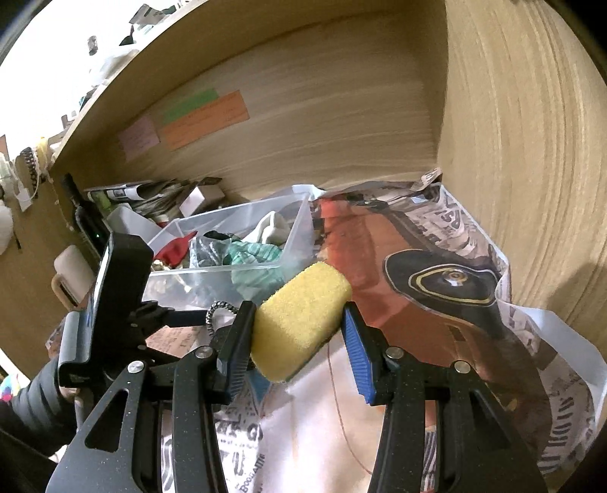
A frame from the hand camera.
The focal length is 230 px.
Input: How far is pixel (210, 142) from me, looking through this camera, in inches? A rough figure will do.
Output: 17 in.
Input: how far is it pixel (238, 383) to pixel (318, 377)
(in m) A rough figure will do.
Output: 0.10 m.
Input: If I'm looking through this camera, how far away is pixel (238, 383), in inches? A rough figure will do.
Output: 3 in.
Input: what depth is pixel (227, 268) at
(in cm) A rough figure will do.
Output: 21 cm.
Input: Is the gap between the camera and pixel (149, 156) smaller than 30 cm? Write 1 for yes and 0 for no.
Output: 0
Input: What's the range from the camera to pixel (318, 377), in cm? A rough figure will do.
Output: 16 cm.
